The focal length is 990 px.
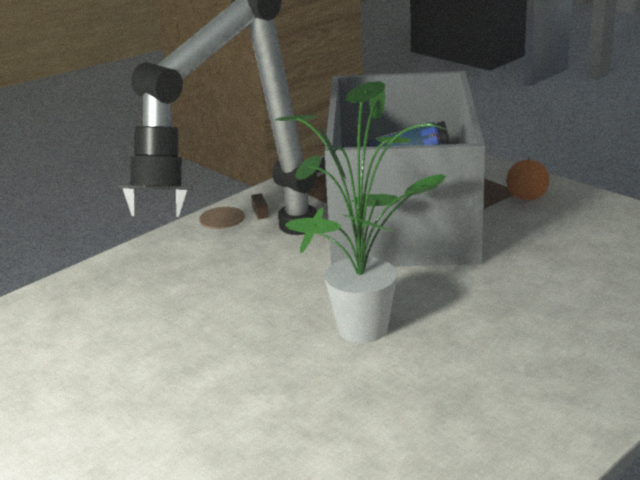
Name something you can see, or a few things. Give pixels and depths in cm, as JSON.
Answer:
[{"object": "coaster", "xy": [221, 217], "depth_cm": 191.3}]

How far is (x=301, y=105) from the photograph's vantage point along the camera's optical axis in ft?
12.288

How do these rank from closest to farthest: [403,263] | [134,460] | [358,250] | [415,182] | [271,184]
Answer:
[134,460]
[358,250]
[415,182]
[403,263]
[271,184]

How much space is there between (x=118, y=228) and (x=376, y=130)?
181.5 cm

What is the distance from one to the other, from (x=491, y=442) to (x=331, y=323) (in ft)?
1.205

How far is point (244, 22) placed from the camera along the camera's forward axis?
1.602 m

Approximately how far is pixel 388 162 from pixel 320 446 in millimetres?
523

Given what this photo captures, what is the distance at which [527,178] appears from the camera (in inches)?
73.52

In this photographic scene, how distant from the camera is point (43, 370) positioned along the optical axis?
1.494 m

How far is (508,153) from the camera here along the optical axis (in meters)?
3.999

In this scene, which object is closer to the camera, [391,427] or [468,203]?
[391,427]

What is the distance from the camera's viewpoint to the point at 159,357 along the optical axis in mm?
1508

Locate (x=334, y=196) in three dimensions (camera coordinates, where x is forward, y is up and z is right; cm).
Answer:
(165.7, 7.3, 2.4)

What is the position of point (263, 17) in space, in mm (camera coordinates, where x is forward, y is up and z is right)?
(1603, 361, -92)

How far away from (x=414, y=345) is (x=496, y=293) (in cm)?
20.2

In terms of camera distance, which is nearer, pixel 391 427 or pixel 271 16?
pixel 391 427

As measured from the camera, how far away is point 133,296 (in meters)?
1.674

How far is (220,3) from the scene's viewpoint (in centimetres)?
356.7
